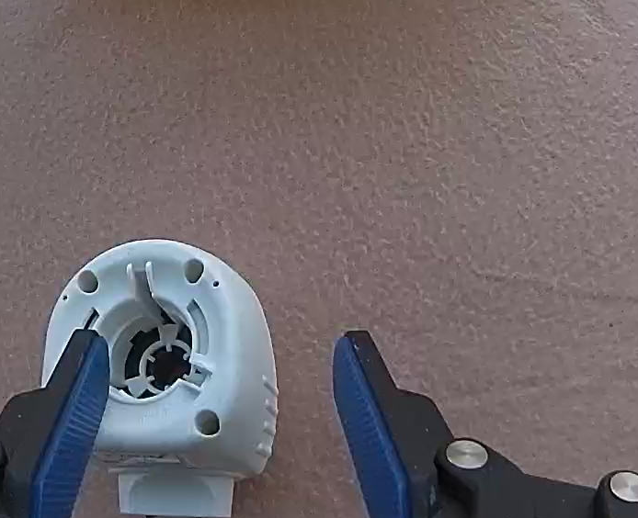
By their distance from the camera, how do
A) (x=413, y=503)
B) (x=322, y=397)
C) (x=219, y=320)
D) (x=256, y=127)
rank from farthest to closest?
(x=256, y=127) → (x=322, y=397) → (x=219, y=320) → (x=413, y=503)

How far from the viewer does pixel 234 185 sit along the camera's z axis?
0.18 meters

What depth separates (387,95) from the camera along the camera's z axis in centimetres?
18.0

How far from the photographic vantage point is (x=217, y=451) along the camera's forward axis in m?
0.12

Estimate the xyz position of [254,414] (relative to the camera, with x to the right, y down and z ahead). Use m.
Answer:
(-0.013, 0.035, 0.122)

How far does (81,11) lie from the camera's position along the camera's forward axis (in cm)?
20.1

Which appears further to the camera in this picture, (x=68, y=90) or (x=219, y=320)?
(x=68, y=90)

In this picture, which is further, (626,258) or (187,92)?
(187,92)

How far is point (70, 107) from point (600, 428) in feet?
0.69

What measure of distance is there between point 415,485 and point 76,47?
0.650ft

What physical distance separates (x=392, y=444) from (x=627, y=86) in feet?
0.51

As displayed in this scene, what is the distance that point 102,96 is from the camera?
7.48 inches

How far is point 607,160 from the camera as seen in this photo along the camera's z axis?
168 mm

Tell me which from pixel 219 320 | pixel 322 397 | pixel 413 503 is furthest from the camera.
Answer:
pixel 322 397

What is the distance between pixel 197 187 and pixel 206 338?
0.07 meters

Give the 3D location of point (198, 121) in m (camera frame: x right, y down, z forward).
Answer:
(-0.040, -0.046, 0.183)

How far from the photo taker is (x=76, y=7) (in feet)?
0.66

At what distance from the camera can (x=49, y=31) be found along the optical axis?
20.0cm

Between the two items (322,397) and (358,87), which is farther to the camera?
(358,87)

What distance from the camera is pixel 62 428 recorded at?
8.3 centimetres

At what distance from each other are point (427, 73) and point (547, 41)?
48mm

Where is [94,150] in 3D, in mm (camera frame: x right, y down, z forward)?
(-78, -38, 185)

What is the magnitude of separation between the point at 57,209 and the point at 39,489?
0.13m
